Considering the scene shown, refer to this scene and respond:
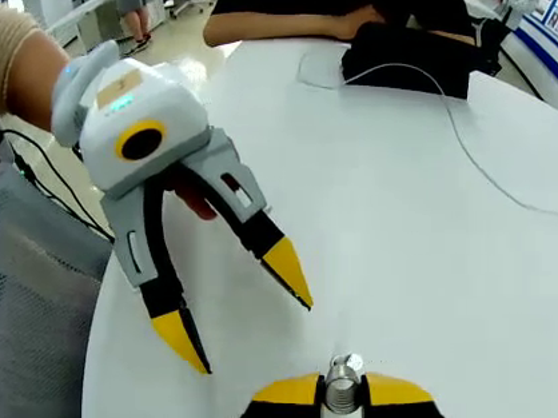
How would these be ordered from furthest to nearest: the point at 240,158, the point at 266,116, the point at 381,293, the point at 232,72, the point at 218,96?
the point at 232,72
the point at 218,96
the point at 266,116
the point at 240,158
the point at 381,293

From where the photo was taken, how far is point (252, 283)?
239mm

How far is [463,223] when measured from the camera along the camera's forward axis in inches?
10.28

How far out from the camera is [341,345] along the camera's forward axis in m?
0.205

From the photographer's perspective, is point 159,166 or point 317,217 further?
point 317,217

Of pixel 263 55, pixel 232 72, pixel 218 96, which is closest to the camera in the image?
pixel 218 96

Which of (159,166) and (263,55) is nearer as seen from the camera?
(159,166)

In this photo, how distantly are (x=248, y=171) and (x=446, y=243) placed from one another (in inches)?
8.24

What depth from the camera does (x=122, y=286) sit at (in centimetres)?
24.4

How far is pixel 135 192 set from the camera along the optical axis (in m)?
0.165

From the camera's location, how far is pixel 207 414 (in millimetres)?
179

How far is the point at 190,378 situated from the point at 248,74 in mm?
428

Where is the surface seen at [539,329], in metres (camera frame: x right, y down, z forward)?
(0.274, 0.125, 0.183)

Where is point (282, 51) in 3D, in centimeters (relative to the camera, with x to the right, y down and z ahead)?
(-0.9, -29.9, 47.8)

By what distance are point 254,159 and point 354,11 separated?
42.0cm

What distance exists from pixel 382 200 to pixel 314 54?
0.343m

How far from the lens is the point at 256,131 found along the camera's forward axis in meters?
0.346

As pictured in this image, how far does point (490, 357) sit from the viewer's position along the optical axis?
0.180 meters

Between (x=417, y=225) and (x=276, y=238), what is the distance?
0.168 m

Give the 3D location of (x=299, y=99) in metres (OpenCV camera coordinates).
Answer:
(0.023, -0.157, 0.383)

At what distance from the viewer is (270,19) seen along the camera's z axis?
49.2cm

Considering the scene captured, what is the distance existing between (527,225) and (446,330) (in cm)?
20.0
